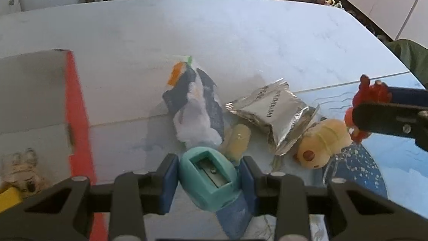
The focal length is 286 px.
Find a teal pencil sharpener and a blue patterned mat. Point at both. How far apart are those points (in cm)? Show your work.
Teal pencil sharpener: at (208, 180), depth: about 13.0 cm
Blue patterned mat: at (369, 177), depth: about 32.6 cm
Difference across the image: about 21.5 cm
Depth difference = 32.6 - 13.0 = 19.6 cm
Total distance = sqrt(difference across the image^2 + depth difference^2) = sqrt(21.5^2 + 19.6^2) = 29.1 cm
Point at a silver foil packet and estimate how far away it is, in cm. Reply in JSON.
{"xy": [273, 110], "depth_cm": 33.6}
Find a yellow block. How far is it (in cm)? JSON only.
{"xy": [4, 199], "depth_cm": 17.6}
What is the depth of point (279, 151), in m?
0.317
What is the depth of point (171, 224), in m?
0.250
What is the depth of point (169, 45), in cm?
43.5
